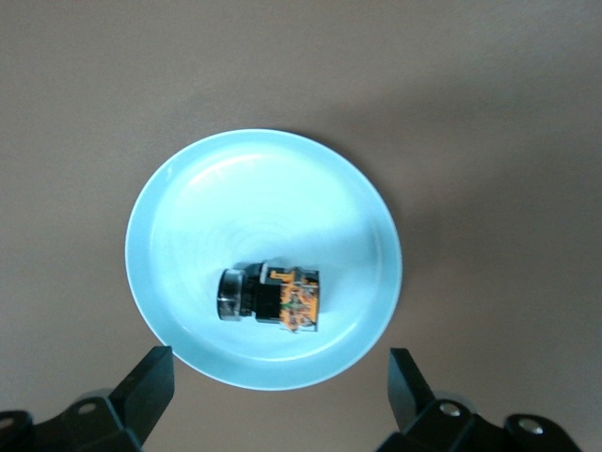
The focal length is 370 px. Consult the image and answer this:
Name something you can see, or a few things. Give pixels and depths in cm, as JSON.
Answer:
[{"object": "orange switch", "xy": [273, 297], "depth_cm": 23.4}, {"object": "light blue plate", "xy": [262, 187], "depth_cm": 24.3}]

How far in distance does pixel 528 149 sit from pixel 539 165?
1.3 cm

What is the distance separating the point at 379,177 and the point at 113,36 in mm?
192

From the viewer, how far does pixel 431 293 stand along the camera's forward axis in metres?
0.259

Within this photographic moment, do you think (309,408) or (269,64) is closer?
(269,64)

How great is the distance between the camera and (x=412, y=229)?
24.8 cm

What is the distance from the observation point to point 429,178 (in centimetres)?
23.8

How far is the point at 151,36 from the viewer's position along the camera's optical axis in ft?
0.743

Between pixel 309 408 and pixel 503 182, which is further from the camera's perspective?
pixel 309 408

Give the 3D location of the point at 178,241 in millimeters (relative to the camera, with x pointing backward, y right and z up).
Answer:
(-258, -89, -8)

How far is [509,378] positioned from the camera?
273 mm

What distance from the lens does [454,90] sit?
0.729 feet

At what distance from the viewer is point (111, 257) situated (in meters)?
0.270

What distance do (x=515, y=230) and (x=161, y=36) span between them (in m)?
0.261

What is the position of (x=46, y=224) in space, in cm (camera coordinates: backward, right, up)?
(-26.7, -19.0, 0.4)

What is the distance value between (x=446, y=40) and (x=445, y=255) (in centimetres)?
13.6

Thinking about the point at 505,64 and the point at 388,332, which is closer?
the point at 505,64

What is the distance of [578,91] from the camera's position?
217 millimetres
